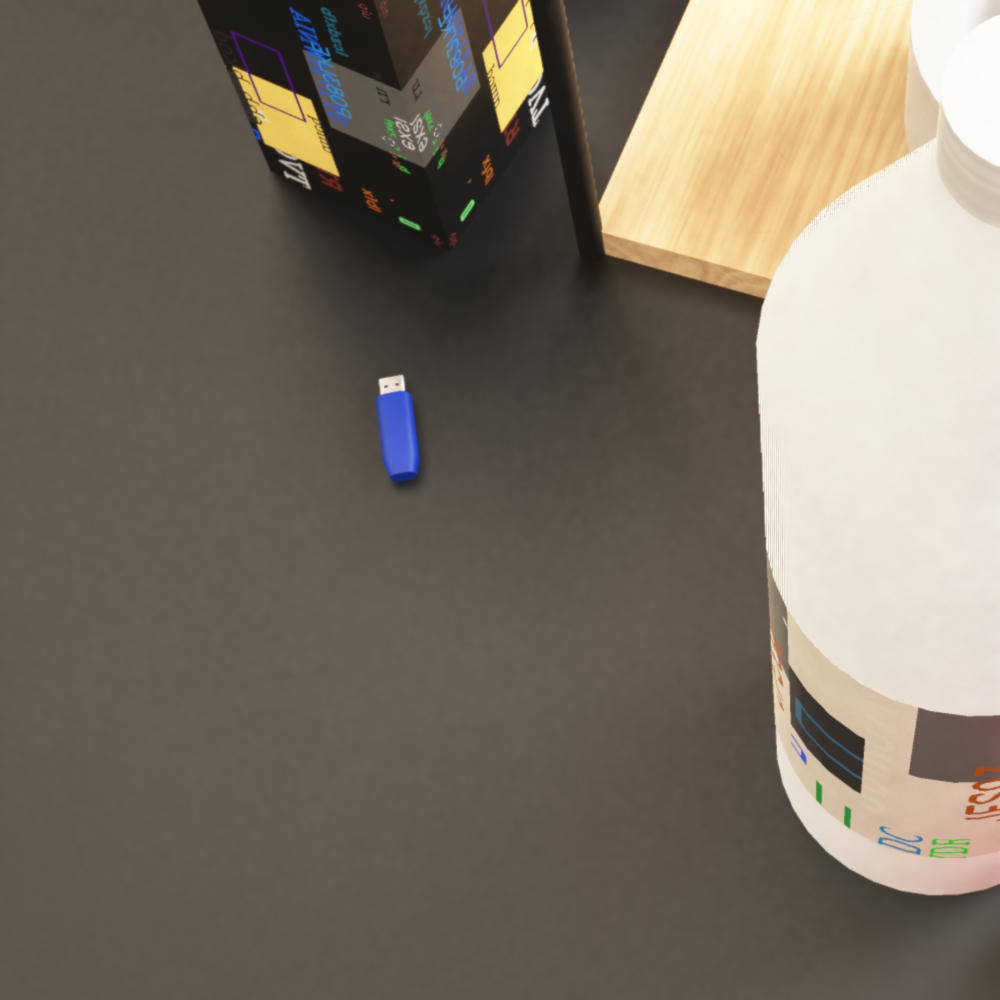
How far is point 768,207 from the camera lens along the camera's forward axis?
0.640 m

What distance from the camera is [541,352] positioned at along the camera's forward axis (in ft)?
2.115

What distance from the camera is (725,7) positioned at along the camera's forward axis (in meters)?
0.675

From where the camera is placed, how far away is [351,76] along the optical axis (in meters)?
0.594

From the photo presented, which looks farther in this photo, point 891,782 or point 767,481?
point 891,782

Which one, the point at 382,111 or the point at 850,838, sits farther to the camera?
the point at 382,111

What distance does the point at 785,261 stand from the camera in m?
0.376

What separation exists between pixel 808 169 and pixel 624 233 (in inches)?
2.46

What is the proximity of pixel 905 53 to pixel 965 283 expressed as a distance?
363mm

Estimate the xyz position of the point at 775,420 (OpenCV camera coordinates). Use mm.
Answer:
(50, -14, 363)

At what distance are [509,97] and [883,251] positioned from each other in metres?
0.340

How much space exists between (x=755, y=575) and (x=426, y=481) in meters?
0.107

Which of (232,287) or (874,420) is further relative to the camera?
(232,287)

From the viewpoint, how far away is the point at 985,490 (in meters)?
0.337

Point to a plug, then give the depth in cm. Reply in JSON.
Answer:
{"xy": [397, 429], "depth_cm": 63.1}

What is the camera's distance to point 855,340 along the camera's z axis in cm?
33.9

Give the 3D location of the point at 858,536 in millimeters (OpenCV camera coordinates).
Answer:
(64, 6, 358)

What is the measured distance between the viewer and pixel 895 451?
1.119 feet
